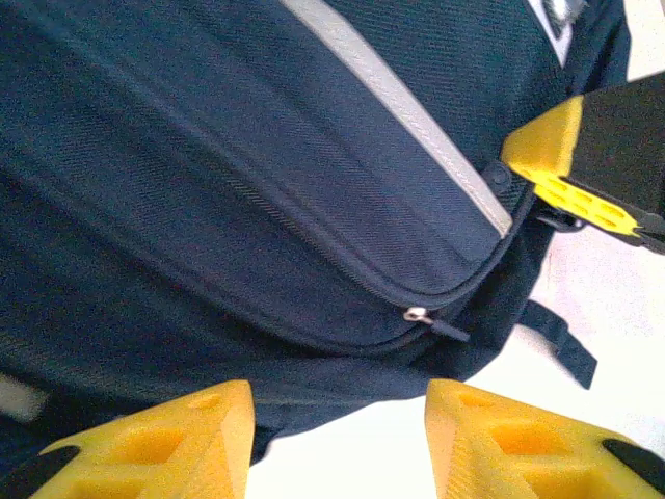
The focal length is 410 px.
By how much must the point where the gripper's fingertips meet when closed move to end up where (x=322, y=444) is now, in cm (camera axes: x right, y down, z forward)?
(-0.7, 6.1, 10.6)

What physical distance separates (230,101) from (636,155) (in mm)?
150

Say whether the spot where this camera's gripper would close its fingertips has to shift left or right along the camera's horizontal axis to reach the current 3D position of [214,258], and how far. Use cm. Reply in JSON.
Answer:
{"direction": "left", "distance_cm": 3.9}

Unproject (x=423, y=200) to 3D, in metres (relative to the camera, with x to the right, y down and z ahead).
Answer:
(0.033, -0.018, 0.149)

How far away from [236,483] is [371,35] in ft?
0.441

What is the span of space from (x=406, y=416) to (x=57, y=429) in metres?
0.163

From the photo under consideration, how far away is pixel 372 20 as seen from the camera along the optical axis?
0.136 m

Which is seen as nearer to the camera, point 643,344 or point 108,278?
point 108,278

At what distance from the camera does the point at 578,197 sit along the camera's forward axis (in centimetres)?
17.5

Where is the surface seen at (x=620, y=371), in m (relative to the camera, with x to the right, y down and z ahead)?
(0.230, 0.098, 0.323)

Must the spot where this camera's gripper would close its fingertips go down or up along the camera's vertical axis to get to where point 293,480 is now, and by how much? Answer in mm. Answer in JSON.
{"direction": "down", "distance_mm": 74}

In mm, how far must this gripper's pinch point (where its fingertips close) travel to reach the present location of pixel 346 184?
68

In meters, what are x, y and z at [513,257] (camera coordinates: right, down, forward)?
(0.097, 0.004, 0.218)

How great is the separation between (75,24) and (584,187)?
17.6cm

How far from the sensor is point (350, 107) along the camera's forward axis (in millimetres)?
126

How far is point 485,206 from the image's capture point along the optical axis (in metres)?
0.167

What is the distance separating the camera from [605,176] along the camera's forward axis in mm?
158

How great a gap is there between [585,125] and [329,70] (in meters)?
0.113

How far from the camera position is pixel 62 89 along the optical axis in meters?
0.102

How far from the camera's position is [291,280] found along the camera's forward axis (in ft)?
0.476

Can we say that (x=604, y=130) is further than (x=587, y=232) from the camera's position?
No

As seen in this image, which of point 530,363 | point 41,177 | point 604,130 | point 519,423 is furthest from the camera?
point 530,363

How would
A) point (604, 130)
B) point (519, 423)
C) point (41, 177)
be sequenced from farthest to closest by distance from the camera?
point (604, 130), point (41, 177), point (519, 423)

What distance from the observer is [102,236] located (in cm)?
11.8

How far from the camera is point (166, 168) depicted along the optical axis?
0.116 m

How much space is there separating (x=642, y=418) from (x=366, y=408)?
0.266m

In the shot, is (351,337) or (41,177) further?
(351,337)
